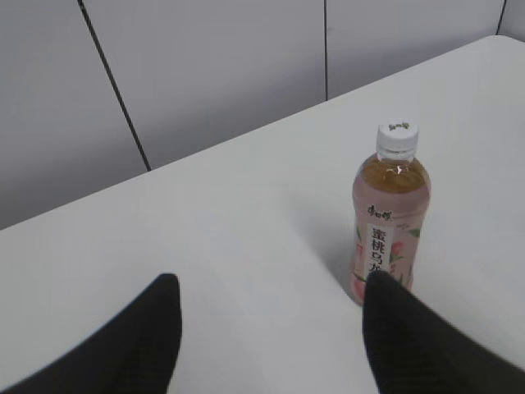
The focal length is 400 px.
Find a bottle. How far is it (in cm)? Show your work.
Position in the image: (390, 218)
Edge pixels: (355, 212), (425, 213)
Size in the image = sqrt((425 - 355)^2 + (213 - 212)^2) = 70 px
Actual size ≈ 5.8 cm
Distance from the camera = focal length * actual size / size in the image = 400 * 5.8 / 70 = 33.1 cm
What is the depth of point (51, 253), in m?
0.56
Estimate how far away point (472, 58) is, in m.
0.82
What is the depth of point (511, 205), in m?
0.52
